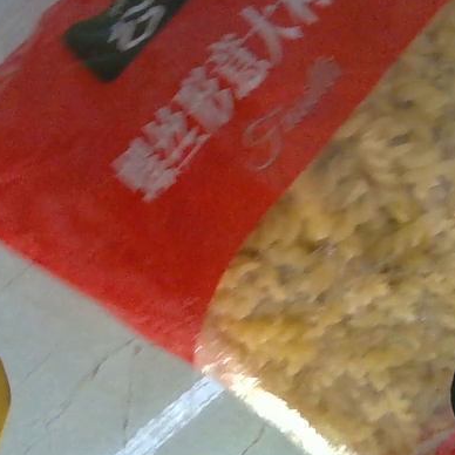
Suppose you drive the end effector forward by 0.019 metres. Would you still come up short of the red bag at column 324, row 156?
yes
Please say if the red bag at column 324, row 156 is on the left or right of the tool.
right
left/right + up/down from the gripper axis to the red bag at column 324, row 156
right by 0.025 metres, up by 0.031 metres
